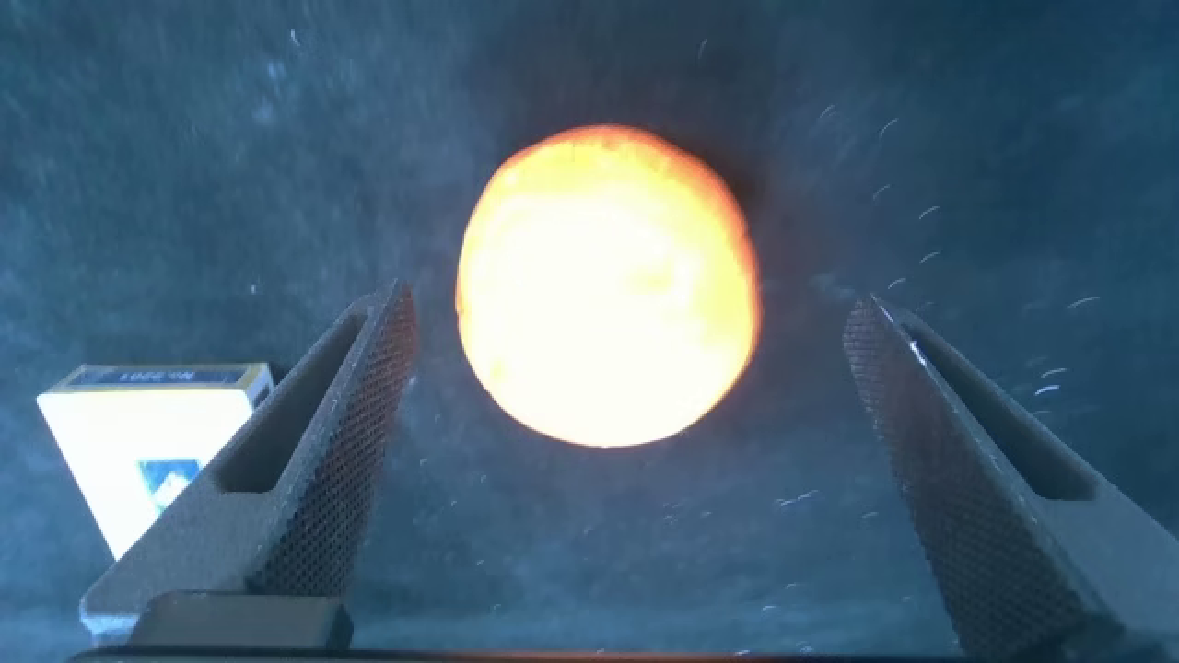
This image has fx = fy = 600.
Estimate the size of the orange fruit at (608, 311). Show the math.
Actual size ≈ 7.3 cm
Edges: (608, 126), (608, 446)
Apparent size = 446 - 126 = 320 px
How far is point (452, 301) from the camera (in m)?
0.188
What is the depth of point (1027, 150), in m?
0.167
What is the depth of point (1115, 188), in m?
0.171
